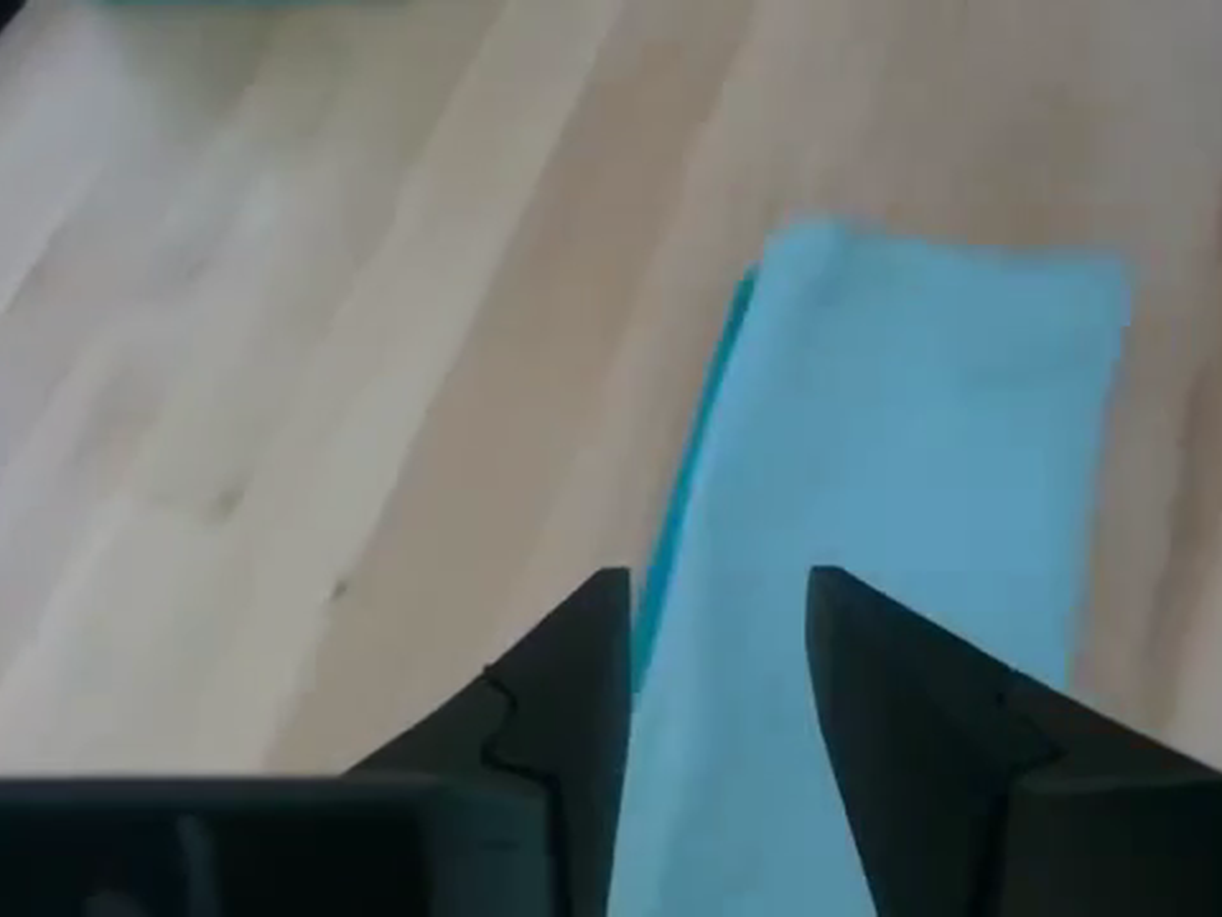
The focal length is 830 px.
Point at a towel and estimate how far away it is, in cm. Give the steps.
Location: (922, 459)
Opposite edges: (658, 554), (1078, 622)
Apparent span = √((1078 - 658)² + (622 - 554)²) = 425 px
True span ≈ 9.4 cm
Distance from the camera = focal length · true span / apparent span = 830 · 9.4 / 425 = 18.4 cm
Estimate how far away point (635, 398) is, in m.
0.222
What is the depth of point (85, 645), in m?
0.232
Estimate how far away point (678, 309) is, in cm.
23.0
